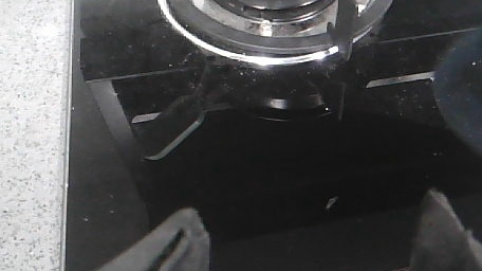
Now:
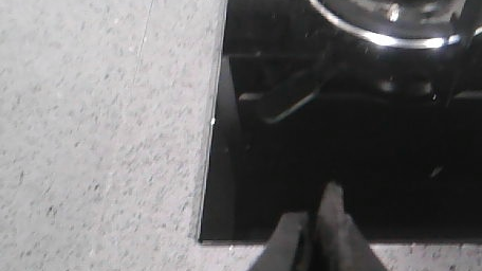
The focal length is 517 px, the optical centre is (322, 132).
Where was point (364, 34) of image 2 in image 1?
[236, 56]
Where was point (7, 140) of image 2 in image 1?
out of view
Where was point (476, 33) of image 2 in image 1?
[355, 41]
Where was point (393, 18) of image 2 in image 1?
[266, 34]
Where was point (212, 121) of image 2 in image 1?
[67, 184]
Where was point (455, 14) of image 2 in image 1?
[330, 23]
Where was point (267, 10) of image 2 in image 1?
[123, 40]
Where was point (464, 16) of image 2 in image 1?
[339, 26]
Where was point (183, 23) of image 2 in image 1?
[21, 69]
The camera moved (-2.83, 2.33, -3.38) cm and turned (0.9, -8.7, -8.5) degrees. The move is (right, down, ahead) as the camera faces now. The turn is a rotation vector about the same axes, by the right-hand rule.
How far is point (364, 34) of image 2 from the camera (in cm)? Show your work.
In image 1: (236, 56)
Lens distortion: small
Corrected for the turn = (236, 56) rotated by (-0.9, 8.7, 8.5) degrees = (326, 59)
Disparity in x = 326 - 364 = -38 px
Pixels from centre = 326 - 322 = 4 px
Depth = (focal length × move right - pixels from centre × move ahead) / disparity = (517 × (-2.83) - 4 × (-3.38)) / (-38) = (-1463.11 - (-13.52)) / (-38) = -1449.59 / (-38) = 38.1 cm
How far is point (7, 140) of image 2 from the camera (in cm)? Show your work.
In image 1: out of view, so can't triangulate
Depth ≈ 34.3 cm
